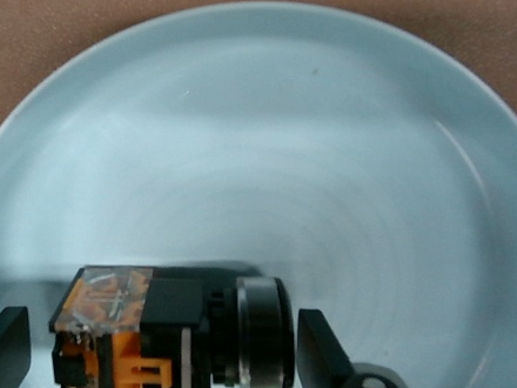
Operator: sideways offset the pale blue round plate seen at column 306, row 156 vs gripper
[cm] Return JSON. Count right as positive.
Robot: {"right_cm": 4.5}
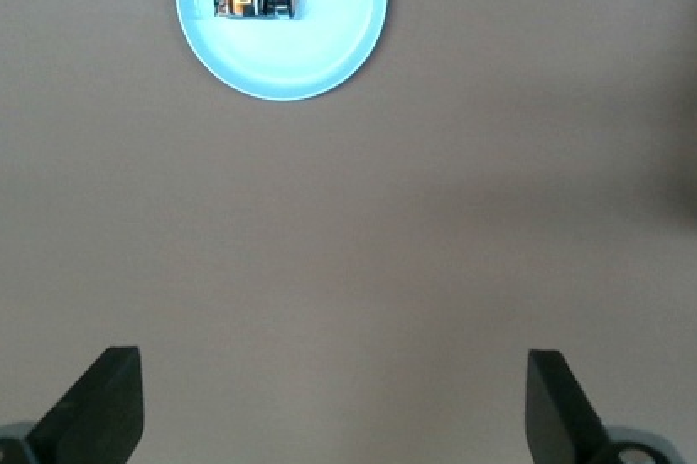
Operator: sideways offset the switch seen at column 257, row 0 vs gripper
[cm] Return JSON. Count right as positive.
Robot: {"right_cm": -9.2}
